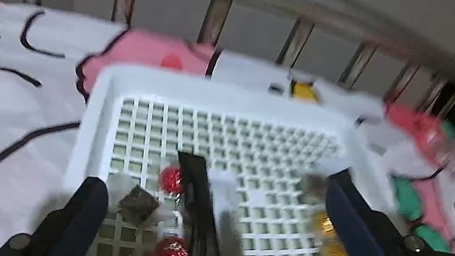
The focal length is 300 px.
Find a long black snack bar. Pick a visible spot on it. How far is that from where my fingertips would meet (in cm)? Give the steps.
Where the fingertips would meet: at (215, 175), depth: about 13.1 cm
Long black snack bar: at (201, 224), depth: about 18.9 cm
Ahead = object depth - fingertip depth = 18.9 - 13.1 = 5.8 cm
Right of the fingertips: about -0.9 cm
Down from the fingertips: about 5.1 cm
Straight-line distance = sqrt(ahead^2 + right^2 + down^2) = sqrt(5.8^2 + (-0.9)^2 + 5.1^2) = 7.8 cm
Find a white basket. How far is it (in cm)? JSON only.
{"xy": [105, 99], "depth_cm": 25.7}
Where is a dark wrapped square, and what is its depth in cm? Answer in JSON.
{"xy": [137, 203], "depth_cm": 19.9}
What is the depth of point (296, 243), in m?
0.228
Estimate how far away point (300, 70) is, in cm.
49.7
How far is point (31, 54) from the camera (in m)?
0.307
